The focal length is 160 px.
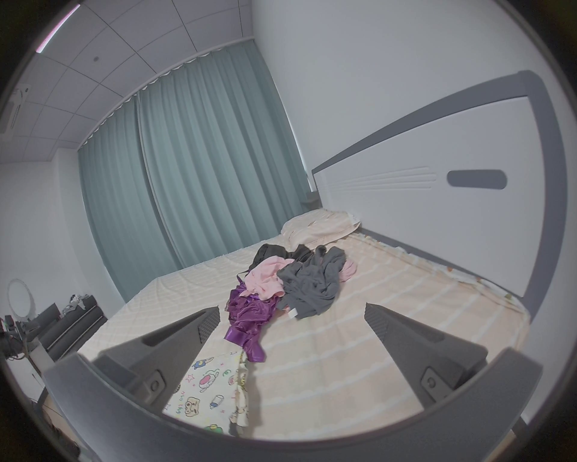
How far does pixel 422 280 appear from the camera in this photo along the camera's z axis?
0.357 metres

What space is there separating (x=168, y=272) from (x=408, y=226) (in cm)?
229.7

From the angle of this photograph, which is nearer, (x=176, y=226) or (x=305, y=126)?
(x=305, y=126)

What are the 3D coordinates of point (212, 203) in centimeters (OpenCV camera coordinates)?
(-81.6, -29.9, 157.2)

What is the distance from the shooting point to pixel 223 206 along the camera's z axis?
62.27 inches

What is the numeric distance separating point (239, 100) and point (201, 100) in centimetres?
45.4

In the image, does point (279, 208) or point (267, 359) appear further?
point (279, 208)

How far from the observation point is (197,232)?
5.260 feet

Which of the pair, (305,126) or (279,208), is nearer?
(305,126)

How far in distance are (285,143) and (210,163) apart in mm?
846

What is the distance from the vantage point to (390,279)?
42.7cm

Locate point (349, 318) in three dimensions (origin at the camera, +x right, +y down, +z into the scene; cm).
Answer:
(16.1, 22.8, 36.1)

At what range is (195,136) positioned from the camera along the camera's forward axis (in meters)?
1.387

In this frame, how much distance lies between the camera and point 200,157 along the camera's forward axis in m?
1.445

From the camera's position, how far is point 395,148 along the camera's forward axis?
1.332 ft

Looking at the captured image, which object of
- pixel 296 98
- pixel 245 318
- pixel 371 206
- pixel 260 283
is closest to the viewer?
pixel 245 318

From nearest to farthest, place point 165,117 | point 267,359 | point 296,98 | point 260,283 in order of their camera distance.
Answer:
1. point 267,359
2. point 260,283
3. point 296,98
4. point 165,117

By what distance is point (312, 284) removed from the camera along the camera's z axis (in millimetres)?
487

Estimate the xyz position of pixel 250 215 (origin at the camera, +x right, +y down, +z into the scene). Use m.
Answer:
(-0.398, -0.173, 1.635)

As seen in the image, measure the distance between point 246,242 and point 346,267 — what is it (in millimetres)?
1331

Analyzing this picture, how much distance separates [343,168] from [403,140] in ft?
1.490

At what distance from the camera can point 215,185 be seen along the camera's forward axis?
1.529 metres

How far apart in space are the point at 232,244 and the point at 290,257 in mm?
1143
